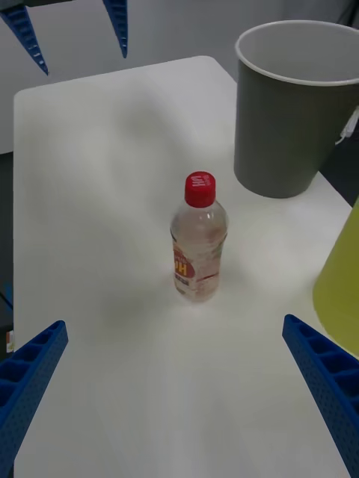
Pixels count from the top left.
Could you tell me whether the bottle would fit into a gap 10 centimeters wide? Yep.
Who's closer to the camera, the gray bin or the bottle? The bottle.
